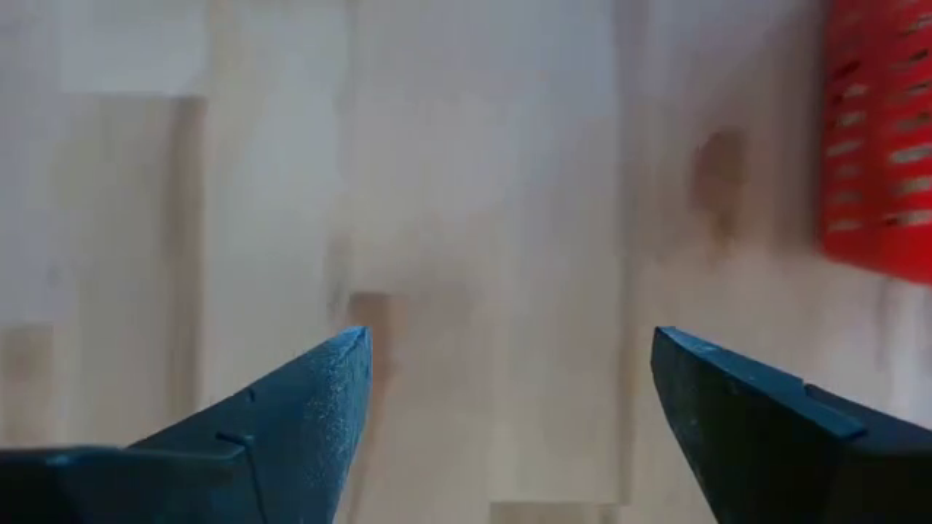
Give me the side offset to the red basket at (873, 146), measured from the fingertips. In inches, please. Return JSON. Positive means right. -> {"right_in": 3}
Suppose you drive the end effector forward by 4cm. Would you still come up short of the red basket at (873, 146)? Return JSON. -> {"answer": false}
